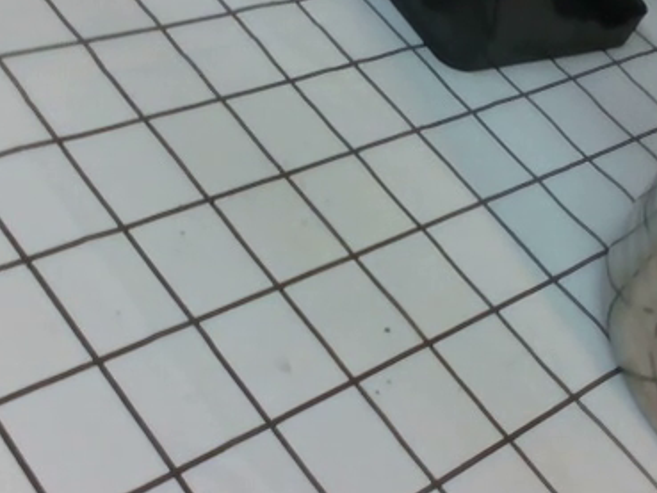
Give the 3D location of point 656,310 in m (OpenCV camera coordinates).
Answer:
(0.128, 0.025, 0.421)

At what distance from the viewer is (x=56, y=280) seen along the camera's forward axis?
0.383 metres

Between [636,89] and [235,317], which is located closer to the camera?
[235,317]

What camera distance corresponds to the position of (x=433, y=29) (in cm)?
54.5

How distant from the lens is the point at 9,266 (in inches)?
14.99

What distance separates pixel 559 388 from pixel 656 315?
1.84 inches

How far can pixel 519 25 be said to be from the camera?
1.883 feet

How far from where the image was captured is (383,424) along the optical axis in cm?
38.8

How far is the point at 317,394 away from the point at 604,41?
307mm

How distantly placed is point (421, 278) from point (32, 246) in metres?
0.153

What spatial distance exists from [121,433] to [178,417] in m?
0.020

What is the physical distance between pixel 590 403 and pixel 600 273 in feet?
0.246

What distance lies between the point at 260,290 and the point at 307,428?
6.0cm

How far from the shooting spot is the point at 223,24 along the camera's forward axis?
19.97 inches

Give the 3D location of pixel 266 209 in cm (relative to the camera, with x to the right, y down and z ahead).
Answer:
(-2.5, -1.5, 43.9)

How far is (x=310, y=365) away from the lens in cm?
39.5

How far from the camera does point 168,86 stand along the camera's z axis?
46.6cm

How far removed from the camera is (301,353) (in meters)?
0.397

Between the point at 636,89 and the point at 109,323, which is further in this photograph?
the point at 636,89

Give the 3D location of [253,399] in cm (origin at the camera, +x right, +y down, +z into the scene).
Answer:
(-2.6, 5.4, 37.7)
